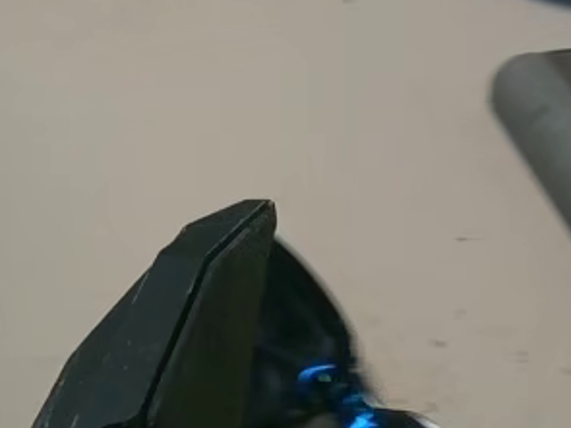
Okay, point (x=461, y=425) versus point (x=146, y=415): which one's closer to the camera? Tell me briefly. Should be point (x=146, y=415).
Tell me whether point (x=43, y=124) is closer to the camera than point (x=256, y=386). No
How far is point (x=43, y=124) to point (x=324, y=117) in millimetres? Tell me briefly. 105 mm or so.
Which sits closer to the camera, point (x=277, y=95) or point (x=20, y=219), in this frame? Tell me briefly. Point (x=20, y=219) sits closer.
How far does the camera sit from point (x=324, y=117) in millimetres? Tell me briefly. The camera is 303 mm from point (x=324, y=117).
